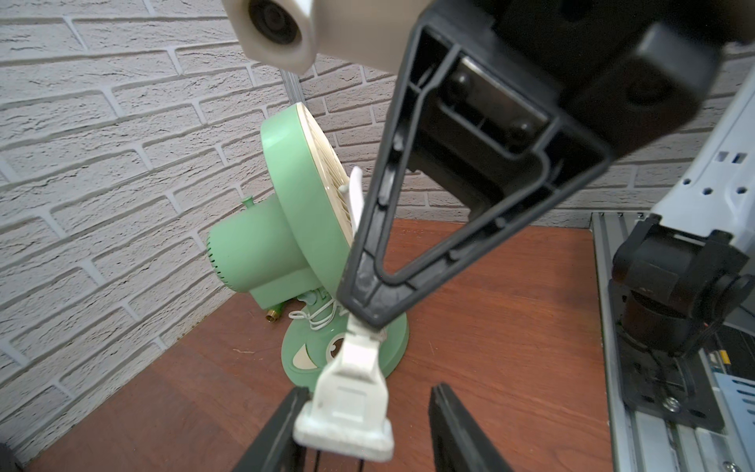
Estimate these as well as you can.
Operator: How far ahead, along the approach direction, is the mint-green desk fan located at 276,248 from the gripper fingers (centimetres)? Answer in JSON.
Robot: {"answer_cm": 20.2}
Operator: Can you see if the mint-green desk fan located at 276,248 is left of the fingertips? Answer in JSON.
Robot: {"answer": true}
